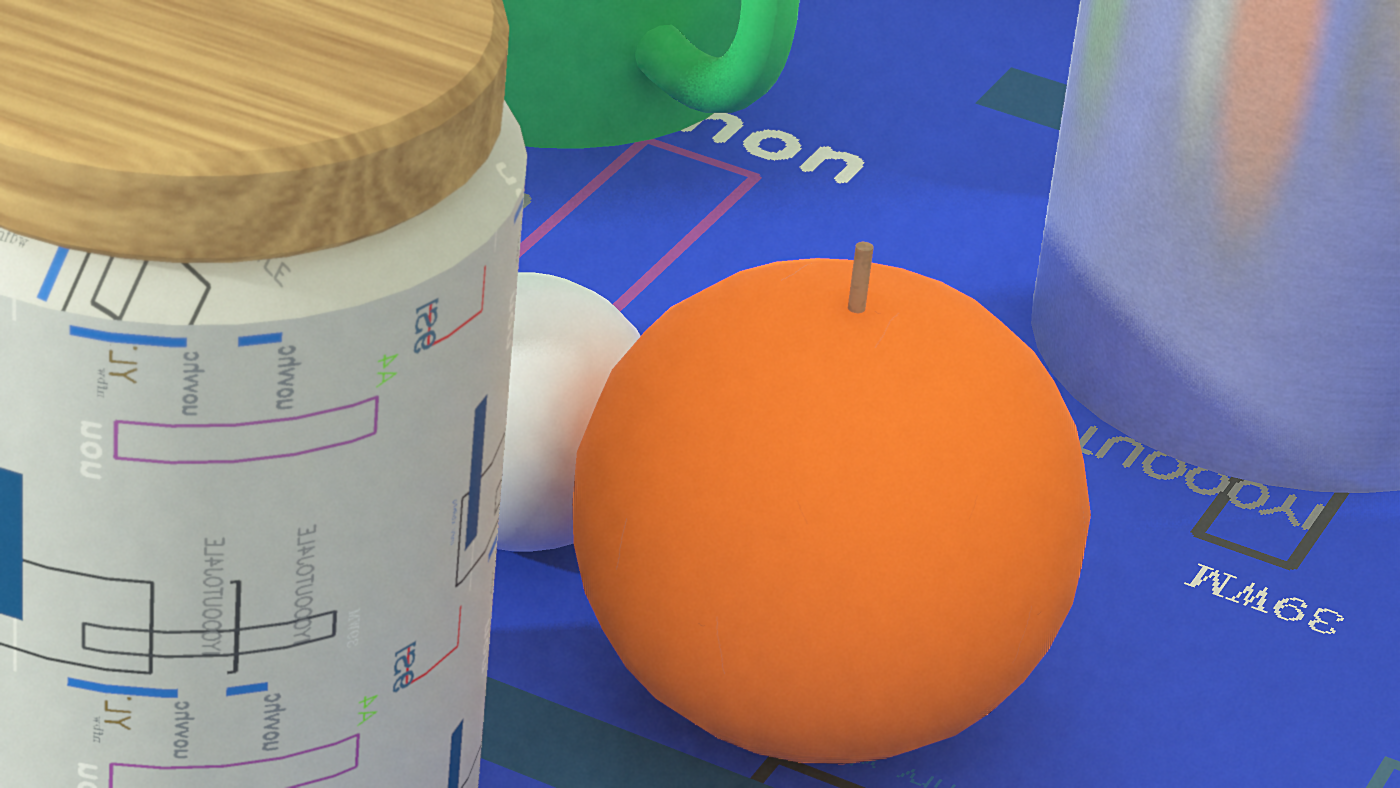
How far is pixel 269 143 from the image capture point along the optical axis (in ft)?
1.535

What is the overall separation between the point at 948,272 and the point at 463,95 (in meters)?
0.240

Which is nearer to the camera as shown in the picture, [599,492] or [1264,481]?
[599,492]

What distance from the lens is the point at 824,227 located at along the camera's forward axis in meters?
0.721

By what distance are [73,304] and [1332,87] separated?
23.2cm

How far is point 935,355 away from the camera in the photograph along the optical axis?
1.849ft

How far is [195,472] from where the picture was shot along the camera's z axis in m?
0.483

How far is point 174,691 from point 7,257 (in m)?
0.061

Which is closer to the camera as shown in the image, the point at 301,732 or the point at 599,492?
the point at 301,732

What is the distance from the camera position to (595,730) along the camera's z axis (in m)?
0.595

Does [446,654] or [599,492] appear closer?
[446,654]

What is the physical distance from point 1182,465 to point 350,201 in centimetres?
23.1

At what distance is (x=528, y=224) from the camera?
0.713 meters

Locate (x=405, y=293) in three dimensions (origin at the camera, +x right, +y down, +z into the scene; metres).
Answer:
(-0.035, -0.012, 0.482)

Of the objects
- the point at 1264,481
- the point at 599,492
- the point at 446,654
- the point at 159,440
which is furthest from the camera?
the point at 1264,481

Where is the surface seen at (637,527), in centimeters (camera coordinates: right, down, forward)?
(-0.9, 1.8, 56.3)

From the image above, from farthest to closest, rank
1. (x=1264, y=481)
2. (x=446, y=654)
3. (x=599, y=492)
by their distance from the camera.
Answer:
(x=1264, y=481) > (x=599, y=492) > (x=446, y=654)

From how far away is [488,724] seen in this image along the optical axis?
594 millimetres

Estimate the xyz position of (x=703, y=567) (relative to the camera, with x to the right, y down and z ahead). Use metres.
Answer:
(0.000, 0.024, 0.556)

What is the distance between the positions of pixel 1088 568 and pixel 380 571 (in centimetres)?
17.1

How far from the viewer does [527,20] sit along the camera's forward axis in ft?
2.368

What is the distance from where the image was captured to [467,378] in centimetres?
50.1

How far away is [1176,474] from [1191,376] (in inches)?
0.67
